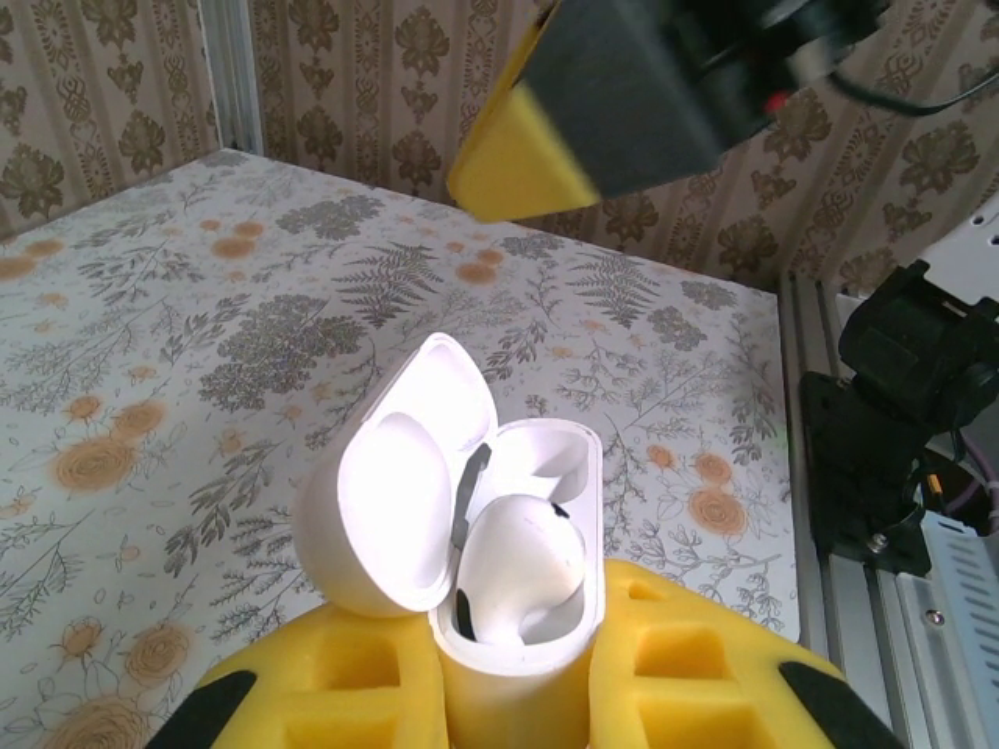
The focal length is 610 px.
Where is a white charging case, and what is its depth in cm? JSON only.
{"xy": [372, 518], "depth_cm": 7.0}
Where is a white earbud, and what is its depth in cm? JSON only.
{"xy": [522, 568], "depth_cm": 6.9}
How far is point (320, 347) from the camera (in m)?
0.491
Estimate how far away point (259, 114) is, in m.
0.818
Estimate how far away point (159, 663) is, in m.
0.288
